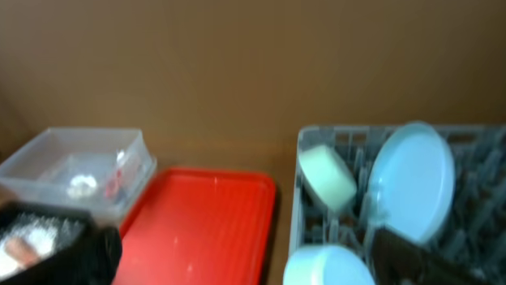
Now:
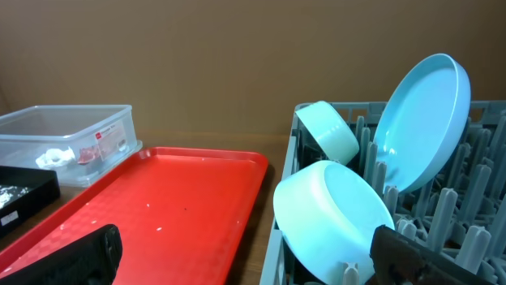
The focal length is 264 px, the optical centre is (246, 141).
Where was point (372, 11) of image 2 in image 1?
[376, 33]
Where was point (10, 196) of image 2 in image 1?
[55, 230]
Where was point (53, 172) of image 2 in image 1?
[89, 212]
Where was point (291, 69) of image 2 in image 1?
[293, 86]
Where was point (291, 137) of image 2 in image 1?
[295, 186]
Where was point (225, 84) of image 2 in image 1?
[228, 98]
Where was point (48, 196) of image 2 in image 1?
[89, 234]
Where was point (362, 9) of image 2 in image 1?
[365, 31]
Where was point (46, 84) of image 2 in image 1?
[50, 97]
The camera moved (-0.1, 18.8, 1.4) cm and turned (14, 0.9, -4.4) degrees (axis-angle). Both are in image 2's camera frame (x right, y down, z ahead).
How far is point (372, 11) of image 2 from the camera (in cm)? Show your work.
Same point in image 1: (376, 33)
Lens distortion: small
Without the rotation = (376, 33) rotated by (-14, -0.9, 4.4) degrees = (368, 112)
Parallax in y = 112 - 11 = 101 px
Pixels from centre = 112 - 141 = -29 px
Depth = (focal length * move down - pixels from centre * move ahead) / parallax = (264 * 18.8 - (-29) * 1.4) / 101 = (4963.2 - (-40.6)) / 101 = 5003.8 / 101 = 49.5 cm
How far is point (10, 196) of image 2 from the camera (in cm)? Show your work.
Same point in image 1: (55, 230)
Lens distortion: small
Without the rotation = (55, 230) rotated by (-14, -0.9, 4.4) degrees = (16, 294)
Parallax in y = 294 - 196 = 98 px
Pixels from centre = 294 - 141 = 153 px
Depth = (focal length * move down - pixels from centre * move ahead) / parallax = (264 * 18.8 - 153 * 1.4) / 98 = (4963.2 - 214.2) / 98 = 4749 / 98 = 48.5 cm
